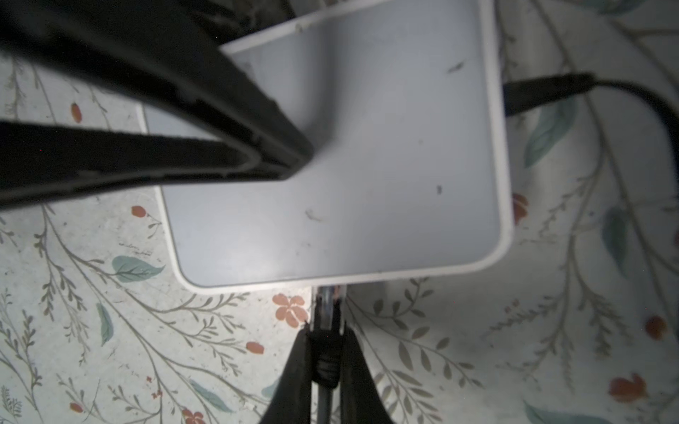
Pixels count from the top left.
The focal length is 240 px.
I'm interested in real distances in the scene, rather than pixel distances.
**How far is the spot at pixel (x=295, y=236) to the spot at pixel (x=453, y=363)? No need to be exact. Spell it out.**
Eighty-four millimetres

**How far is the spot at pixel (x=596, y=402) to the Ethernet plug at (x=326, y=312)? No need to be exact. Spell it out.**
One hundred seven millimetres

**How far is the spot at pixel (x=80, y=123) to the spot at pixel (x=512, y=130)? No need to be exact. Spell it out.**
One hundred seventy-nine millimetres

**How far is the spot at pixel (x=563, y=311) to the spot at pixel (x=64, y=298)? No need to be exact. Spell it out.**
Two hundred forty-three millimetres

**Which has the lower depth value, the Ethernet plug at (x=326, y=312) or the spot at pixel (x=80, y=123)?**
The Ethernet plug at (x=326, y=312)

